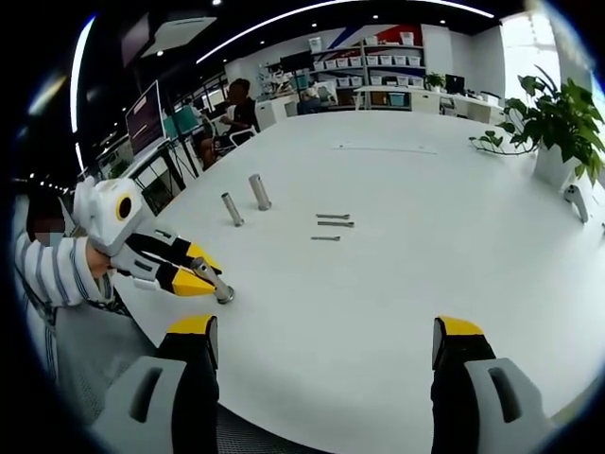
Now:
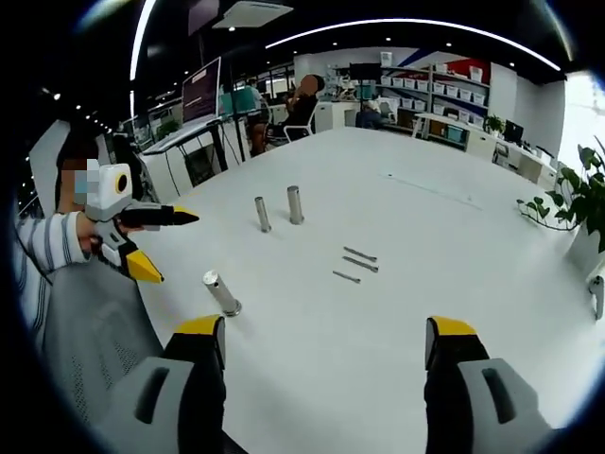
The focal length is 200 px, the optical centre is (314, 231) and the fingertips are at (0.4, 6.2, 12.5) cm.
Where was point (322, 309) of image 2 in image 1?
[312, 273]
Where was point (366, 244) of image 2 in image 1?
[335, 207]
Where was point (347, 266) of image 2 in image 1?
[323, 229]
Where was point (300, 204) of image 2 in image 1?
[264, 191]
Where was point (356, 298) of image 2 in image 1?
[340, 255]
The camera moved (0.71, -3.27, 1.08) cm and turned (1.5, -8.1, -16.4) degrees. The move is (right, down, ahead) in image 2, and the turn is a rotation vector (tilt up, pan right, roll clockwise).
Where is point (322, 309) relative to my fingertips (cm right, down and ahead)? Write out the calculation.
In image 1: (312, 273)
Lens distortion: too large to triangulate
Estimated depth ≈ 21.9 cm
Right of the camera ≈ 1.0 cm
Down from the camera ≈ 9.0 cm
From the fingertips = (right, down, depth) − fingertips = (1.0, 9.0, 21.9) − (0.4, 6.2, 12.5) = (0.6, 2.8, 9.4) cm
Between the fingers? no
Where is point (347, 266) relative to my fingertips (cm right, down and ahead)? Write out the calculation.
In image 1: (323, 229)
Lens distortion: small
Without the rotation = (323, 229) rotated by (-1.5, 8.1, 16.4) degrees = (351, 241)
Parallax in y = 241 − 266 = -25 px
Pixels from centre = 241 − 231 = 10 px
Depth = (focal length × move down − pixels from centre × move ahead) / parallax = (200 × (-3.27) − 10 × 1.08) / (-25) = (-654 − 10.8) / (-25) = -664.8 / (-25) = 26.6 cm
Right of the camera = (x − centre x) × depth / focal length = (347 − 314) × 26.6 / 200 = 4.4 cm
Down from the camera = (y − centre y) × depth / focal length = (266 − 231) × 26.6 / 200 = 4.7 cm
From the fingertips = (right, down, depth) − fingertips = (4.4, 4.7, 26.6) − (0.4, 6.2, 12.5) = (4.0, -1.5, 14.1) cm
Between the fingers? no
